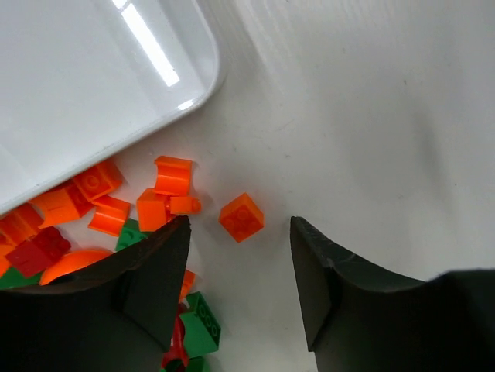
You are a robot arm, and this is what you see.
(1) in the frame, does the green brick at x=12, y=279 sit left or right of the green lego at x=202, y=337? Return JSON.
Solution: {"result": "left"}
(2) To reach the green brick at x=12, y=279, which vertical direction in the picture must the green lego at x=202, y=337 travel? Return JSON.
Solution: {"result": "up"}
